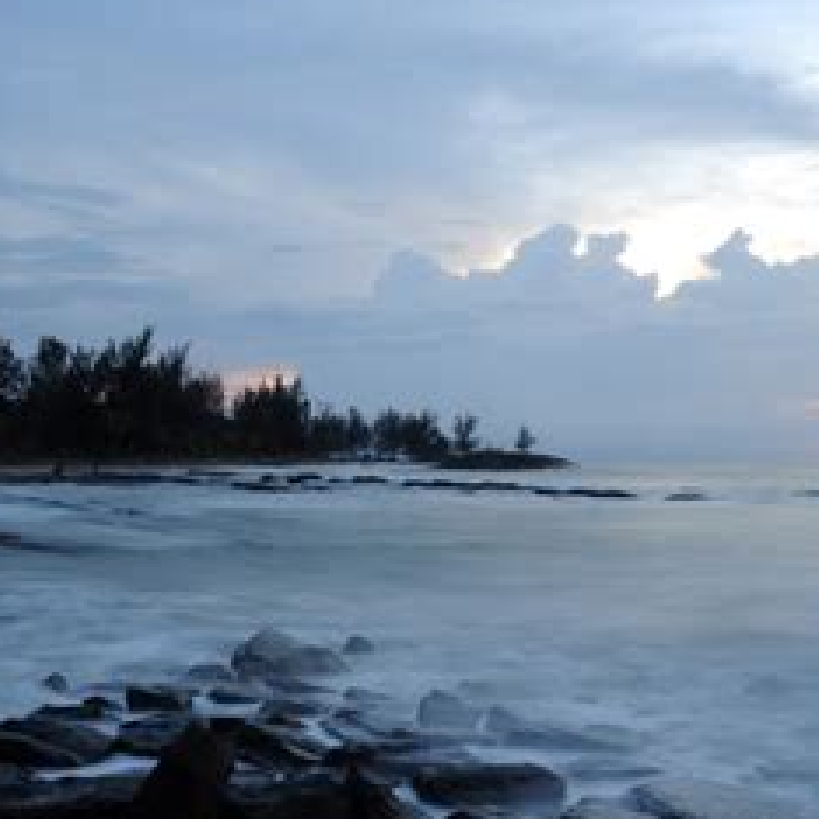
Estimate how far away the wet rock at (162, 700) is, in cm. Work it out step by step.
Edges: (124, 698), (190, 698)
True size ≈ 37.5 cm
Size in the image = 190 - 124 = 66 px
Focal length ≈ 1160 px
Depth = focal length * true size / size in the image = 1160 * 37.5 / 66 = 659.1 cm
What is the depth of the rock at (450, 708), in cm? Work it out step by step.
Edges: (416, 706), (485, 714)
True size ≈ 39.1 cm
Size in the image = sqrt((485 - 416)^2 + (714 - 706)^2) = 69 px
Depth = focal length * true size / size in the image = 1160 * 39.1 / 69 = 657.3 cm
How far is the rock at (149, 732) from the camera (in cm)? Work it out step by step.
Edges: (115, 744), (193, 718)
True size ≈ 40.6 cm
Size in the image = sqrt((193 - 115)^2 + (744 - 718)^2) = 82 px
Depth = focal length * true size / size in the image = 1160 * 40.6 / 82 = 574.3 cm
